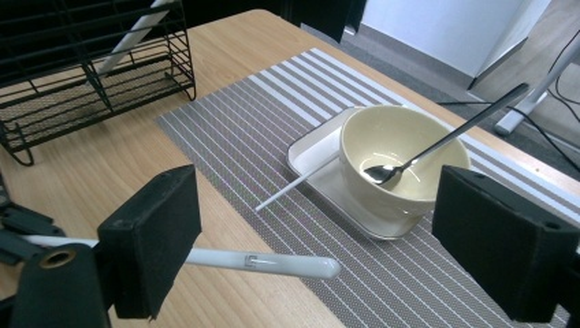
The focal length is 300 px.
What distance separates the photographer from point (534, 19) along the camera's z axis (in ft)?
5.663

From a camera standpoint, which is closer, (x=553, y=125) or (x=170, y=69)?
(x=170, y=69)

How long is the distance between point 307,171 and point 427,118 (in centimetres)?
13.8

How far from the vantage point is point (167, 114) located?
0.379 meters

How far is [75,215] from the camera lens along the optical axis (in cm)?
28.0

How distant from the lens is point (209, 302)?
0.781ft

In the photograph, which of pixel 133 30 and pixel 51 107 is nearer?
pixel 133 30

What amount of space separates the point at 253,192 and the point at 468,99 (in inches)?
63.23

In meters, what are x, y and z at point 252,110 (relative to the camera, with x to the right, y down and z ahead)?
(-0.049, -0.071, 0.396)

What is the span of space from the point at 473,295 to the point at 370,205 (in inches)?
4.57

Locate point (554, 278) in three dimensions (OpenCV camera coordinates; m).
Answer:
(0.056, 0.024, 0.062)

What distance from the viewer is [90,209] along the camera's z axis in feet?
0.935

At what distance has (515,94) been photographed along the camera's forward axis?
0.272 meters

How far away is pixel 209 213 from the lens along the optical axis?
0.954 ft

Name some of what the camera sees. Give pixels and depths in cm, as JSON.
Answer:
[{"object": "spoon", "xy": [438, 146], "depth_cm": 29.1}, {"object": "bowl", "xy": [397, 160], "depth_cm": 32.9}, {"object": "tray", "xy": [311, 160], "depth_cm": 34.2}]

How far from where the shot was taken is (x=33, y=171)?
1.012ft

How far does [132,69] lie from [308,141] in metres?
0.286

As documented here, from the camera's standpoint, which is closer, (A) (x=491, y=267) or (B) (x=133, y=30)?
(A) (x=491, y=267)
